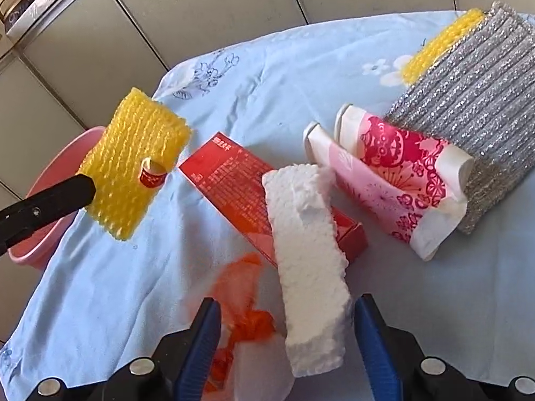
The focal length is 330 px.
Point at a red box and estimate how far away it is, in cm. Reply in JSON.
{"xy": [224, 171], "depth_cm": 20.2}
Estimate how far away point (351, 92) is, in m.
0.234
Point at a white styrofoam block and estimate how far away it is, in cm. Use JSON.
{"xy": [311, 260], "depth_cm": 12.6}
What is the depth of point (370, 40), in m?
0.253
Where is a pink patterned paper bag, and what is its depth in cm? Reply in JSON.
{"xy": [409, 178], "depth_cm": 14.4}
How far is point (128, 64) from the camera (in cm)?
77.7
